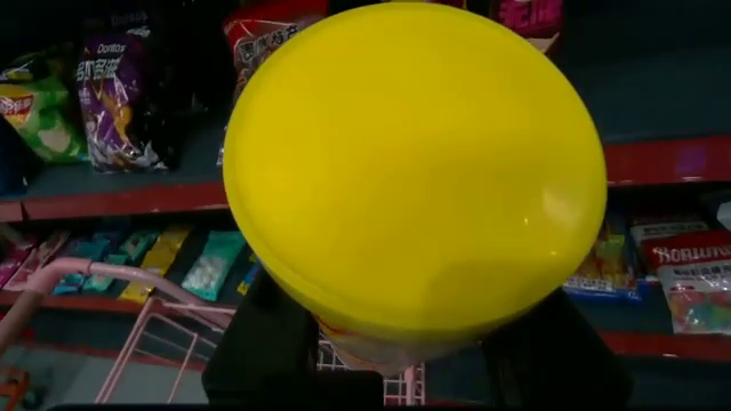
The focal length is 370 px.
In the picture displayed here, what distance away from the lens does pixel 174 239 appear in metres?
1.121

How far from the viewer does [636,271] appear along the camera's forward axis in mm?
654

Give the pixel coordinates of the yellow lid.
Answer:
(417, 171)

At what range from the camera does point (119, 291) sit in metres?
1.059

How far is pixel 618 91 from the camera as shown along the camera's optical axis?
0.394 meters

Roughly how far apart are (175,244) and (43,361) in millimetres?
1150

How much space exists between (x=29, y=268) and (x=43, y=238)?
13.3 centimetres

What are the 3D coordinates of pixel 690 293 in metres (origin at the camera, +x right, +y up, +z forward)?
(0.524, -0.132, 0.600)

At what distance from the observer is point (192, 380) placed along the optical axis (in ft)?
4.513

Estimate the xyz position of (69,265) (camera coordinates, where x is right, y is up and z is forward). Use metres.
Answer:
(-0.471, -0.084, 0.586)

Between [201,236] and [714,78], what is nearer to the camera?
[714,78]

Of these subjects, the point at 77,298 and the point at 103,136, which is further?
the point at 77,298

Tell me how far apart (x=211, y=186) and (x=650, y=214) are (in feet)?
2.631

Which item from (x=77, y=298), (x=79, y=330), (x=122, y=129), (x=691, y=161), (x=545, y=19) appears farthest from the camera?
(x=79, y=330)

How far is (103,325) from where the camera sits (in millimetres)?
1576

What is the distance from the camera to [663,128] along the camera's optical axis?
0.342 meters

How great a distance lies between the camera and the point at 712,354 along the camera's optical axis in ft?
1.922

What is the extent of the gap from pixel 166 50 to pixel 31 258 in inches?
43.49
